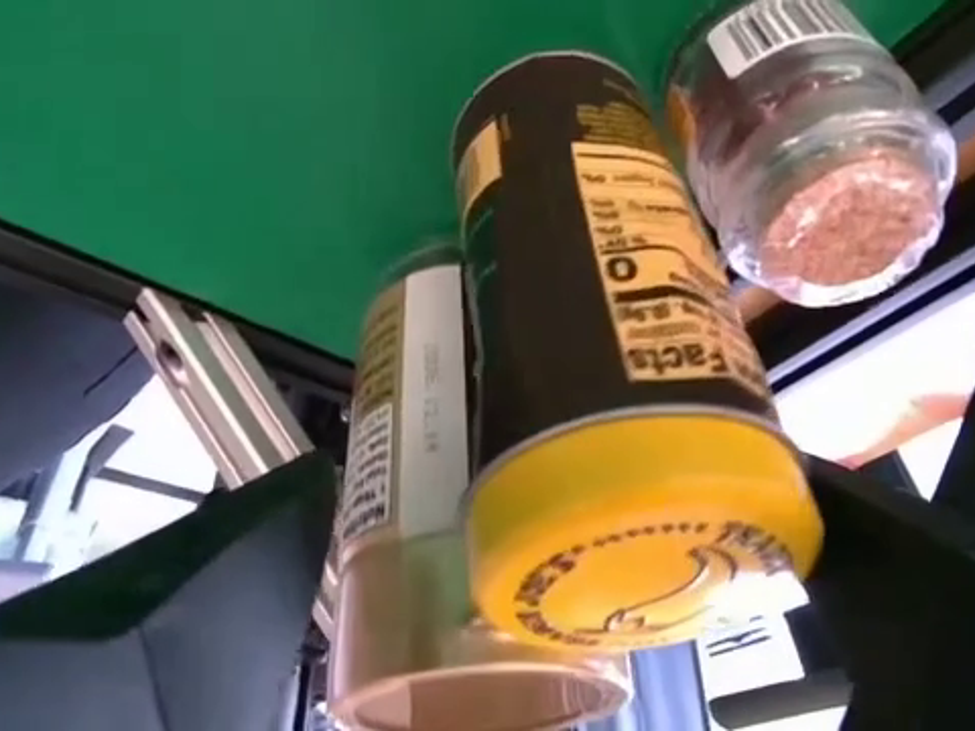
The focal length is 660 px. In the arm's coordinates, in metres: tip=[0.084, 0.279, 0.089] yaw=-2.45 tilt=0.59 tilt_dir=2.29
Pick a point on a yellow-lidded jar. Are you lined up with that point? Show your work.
Yellow-lidded jar: pixel (610, 356)
Spot straight below the gripper: (542, 157)
Gap right in the picture ≈ 0.004 m
Gap up in the picture ≈ 0.025 m, after correcting for the viewing angle (in raw pixels, the point is below the landing spot)
Picture right, in the arm's axes = (cos(yaw), sin(yaw)) = (cos(-2.45), sin(-2.45)) = (-0.770, -0.638)
Picture up, in the arm's axes = (-sin(yaw), cos(yaw)) = (0.638, -0.770)
Move = gap right × picture right + gap up × picture up = 0.004 × (-0.770, -0.638) + 0.025 × (0.638, -0.770) = (0.013, -0.022) m
Target = tip + move = (0.084, 0.279) + (0.013, -0.022) = (0.097, 0.257) m
Distance to move = √(0.013² + (-0.022)²) = 0.026 m
Lined up (within 0.02 m)? 0.026 ≥ 0.02, so no
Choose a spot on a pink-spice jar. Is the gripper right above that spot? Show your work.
Pink-spice jar: pixel (817, 149)
Spot straight below the gripper: (542, 157)
Gap right in the picture ≈ 0.041 m
Gap up in the picture ≈ 0.034 m
Picture right, in the arm's axes = (cos(yaw), sin(yaw)) = (cos(-2.45), sin(-2.45)) = (-0.770, -0.638)
Picture up, in the arm's axes = (-sin(yaw), cos(yaw)) = (0.638, -0.770)
Move = gap right × picture right + gap up × picture up = 0.041 × (-0.770, -0.638) + 0.034 × (0.638, -0.770) = (-0.010, -0.052) m
Target = tip + move = (0.084, 0.279) + (-0.010, -0.052) = (0.074, 0.227) m
Distance to move = √((-0.010)² + (-0.052)²) = 0.053 m
Lined up (within 0.02 m)? 0.053 ≥ 0.02, so no
